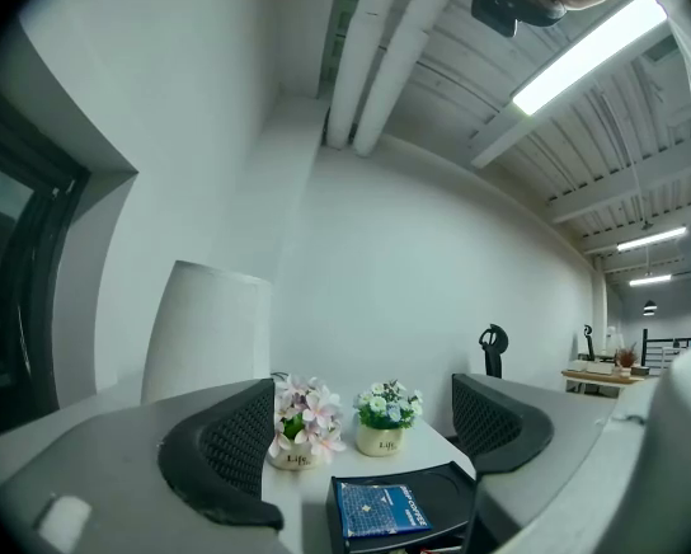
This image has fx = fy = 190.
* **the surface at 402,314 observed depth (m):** 1.28
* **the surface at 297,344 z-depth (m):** 1.14
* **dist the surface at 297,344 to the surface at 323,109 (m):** 1.65
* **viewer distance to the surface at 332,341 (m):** 1.18
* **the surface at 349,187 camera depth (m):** 1.34
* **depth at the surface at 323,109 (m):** 1.15
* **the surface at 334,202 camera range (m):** 1.31
